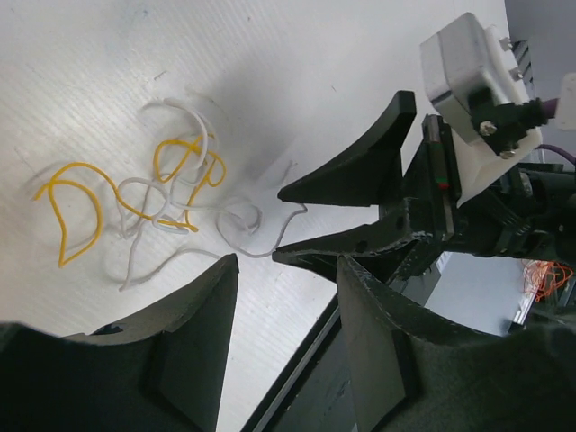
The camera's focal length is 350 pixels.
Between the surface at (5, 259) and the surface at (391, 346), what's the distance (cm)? 21.4 cm
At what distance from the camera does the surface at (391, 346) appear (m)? 0.070 m
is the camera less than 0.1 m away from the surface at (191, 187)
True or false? false
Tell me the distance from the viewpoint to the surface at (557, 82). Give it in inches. 24.1 in
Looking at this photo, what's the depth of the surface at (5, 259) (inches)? 7.5 in
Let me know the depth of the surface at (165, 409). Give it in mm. 67 mm
